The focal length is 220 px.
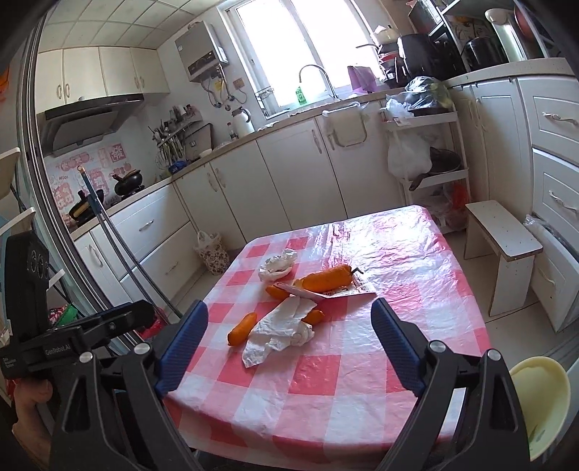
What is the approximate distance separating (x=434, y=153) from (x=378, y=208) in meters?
0.47

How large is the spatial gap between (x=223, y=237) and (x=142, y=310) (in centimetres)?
153.8

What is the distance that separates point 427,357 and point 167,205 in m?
1.66

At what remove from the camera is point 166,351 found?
72 millimetres

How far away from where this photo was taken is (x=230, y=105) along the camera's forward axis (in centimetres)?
158.8

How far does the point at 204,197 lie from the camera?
4.871ft

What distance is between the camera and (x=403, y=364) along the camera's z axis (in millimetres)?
73

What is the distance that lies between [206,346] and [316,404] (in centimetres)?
21.6

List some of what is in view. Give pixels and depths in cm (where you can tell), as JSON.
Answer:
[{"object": "white stool", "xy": [503, 250]}, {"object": "floral waste bin", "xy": [212, 252], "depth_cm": 148.1}, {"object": "curled orange peel", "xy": [241, 329], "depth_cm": 31.6}, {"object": "torn printed wrapper", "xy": [356, 288], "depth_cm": 33.3}, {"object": "crumpled white tissue", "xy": [277, 266], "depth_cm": 42.9}, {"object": "pink checked cloth", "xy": [362, 380], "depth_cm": 19.7}]

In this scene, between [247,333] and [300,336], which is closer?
[300,336]

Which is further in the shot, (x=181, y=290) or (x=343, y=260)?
(x=181, y=290)

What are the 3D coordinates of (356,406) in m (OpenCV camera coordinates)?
(0.067, 0.164, 0.172)

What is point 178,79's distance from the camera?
1.50 meters

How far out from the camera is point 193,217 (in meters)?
1.59

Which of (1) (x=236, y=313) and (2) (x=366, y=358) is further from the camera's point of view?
(1) (x=236, y=313)

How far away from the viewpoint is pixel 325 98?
4.730 feet

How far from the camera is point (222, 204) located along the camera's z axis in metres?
1.48

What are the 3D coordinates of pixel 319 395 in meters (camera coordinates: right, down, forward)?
(0.032, 0.165, 0.200)
